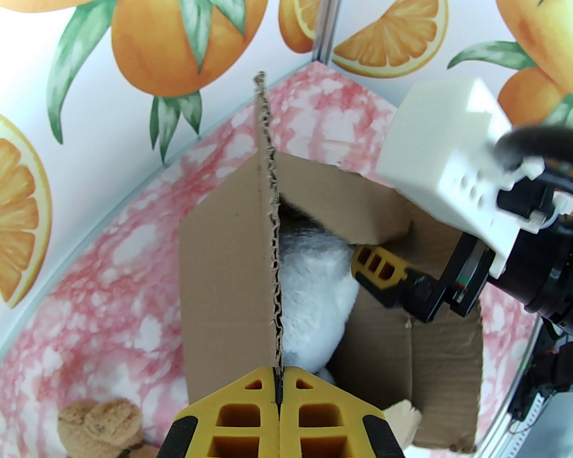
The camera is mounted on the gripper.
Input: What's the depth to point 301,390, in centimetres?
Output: Somewhere near 7.4 centimetres.
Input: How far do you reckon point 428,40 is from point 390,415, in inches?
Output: Estimated: 23.1 inches.
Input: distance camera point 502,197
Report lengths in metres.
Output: About 0.085 metres from the camera.
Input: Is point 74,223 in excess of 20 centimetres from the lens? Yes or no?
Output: yes
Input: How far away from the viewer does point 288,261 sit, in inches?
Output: Its depth is about 7.2 inches.
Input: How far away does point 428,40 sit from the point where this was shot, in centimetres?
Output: 42.3 centimetres.
